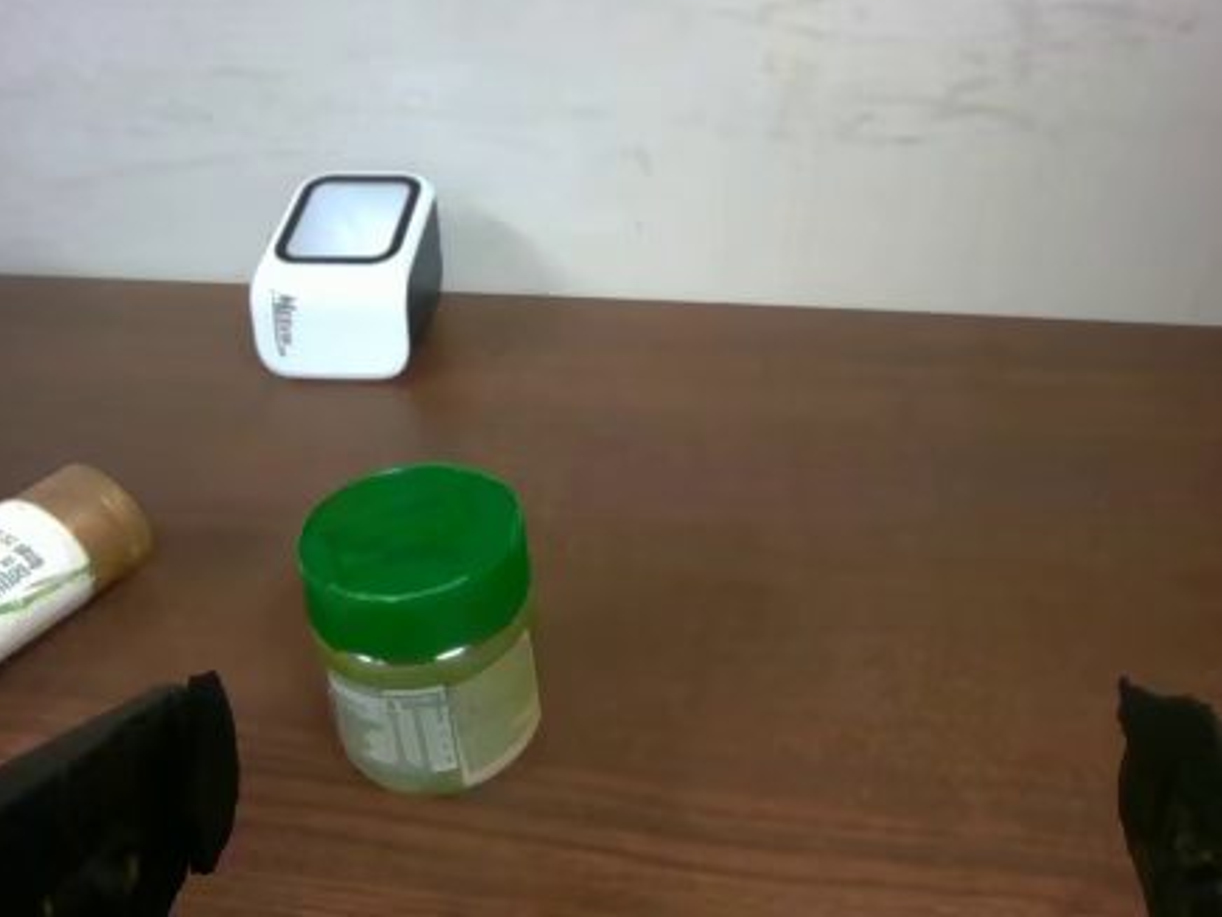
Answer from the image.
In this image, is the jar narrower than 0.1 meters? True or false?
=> True
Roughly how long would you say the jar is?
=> 0.101 meters
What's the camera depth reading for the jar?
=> 0.258 meters
